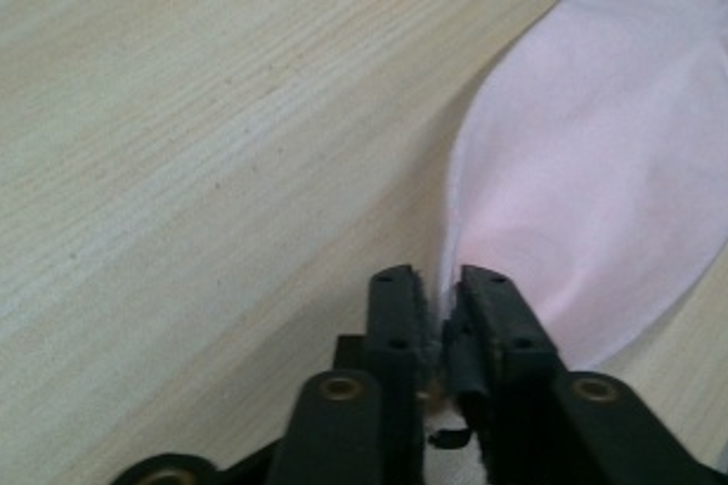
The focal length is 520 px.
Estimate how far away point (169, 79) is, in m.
0.125
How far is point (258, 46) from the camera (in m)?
0.133
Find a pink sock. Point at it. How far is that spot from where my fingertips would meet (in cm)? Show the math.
Where the fingertips would meet: pixel (436, 318), depth ≈ 11.4 cm
Pink sock: pixel (641, 105), depth ≈ 14.0 cm
Ahead = object depth - fingertip depth = 14.0 - 11.4 = 2.6 cm
Right of the fingertips ≈ 5.9 cm
Down from the fingertips ≈ -5.7 cm
Straight-line distance = √(ahead² + right² + down²) = √(2.6² + 5.9² + (-5.7)²) = 8.6 cm
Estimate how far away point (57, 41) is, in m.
0.122
